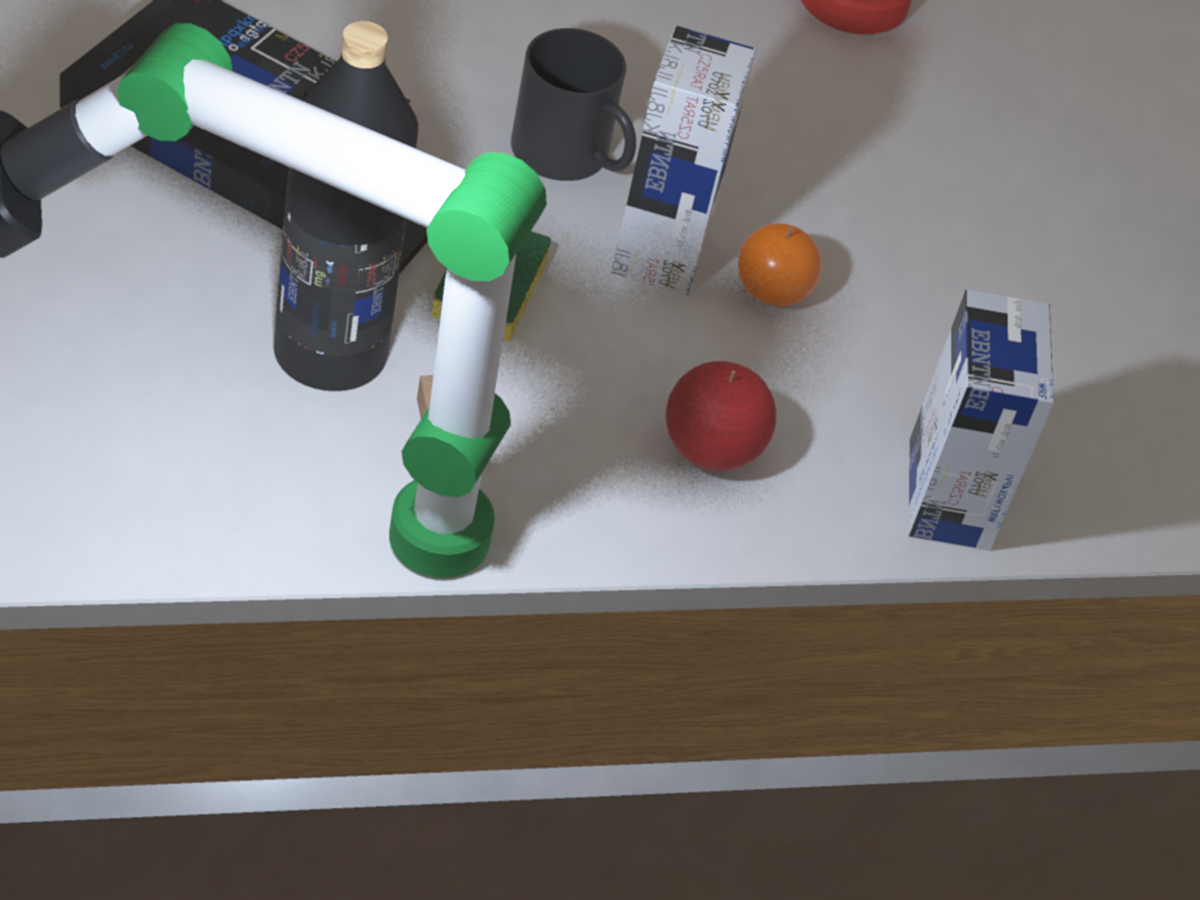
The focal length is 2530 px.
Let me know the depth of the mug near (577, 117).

205cm.

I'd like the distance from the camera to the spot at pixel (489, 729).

276cm.

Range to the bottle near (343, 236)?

179cm.

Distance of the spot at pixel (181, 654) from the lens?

277cm.

